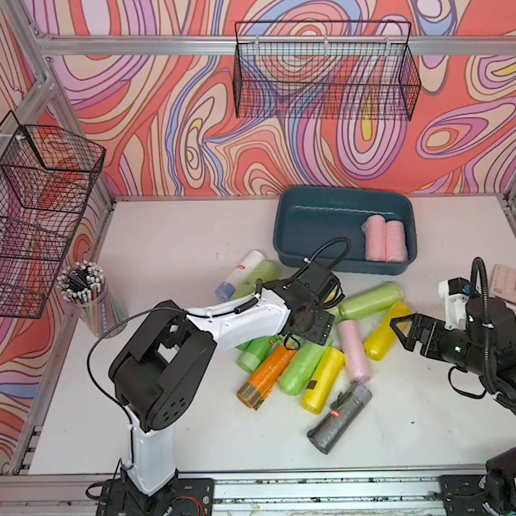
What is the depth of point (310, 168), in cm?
119.3
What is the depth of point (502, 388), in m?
0.578
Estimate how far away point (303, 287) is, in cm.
74.0
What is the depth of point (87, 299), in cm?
83.0
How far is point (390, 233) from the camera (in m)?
1.096
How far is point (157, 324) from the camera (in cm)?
50.9
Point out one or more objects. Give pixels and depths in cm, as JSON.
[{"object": "pink roll", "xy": [374, 228], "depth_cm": 109.6}, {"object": "pink roll", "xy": [395, 248], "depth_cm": 106.6}, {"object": "green roll near white roll", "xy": [264, 270], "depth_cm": 100.0}, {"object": "teal plastic storage box", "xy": [302, 213], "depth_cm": 118.2}, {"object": "clear cup of pencils", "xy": [84, 283], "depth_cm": 87.1}]
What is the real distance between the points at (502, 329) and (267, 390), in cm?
47.0
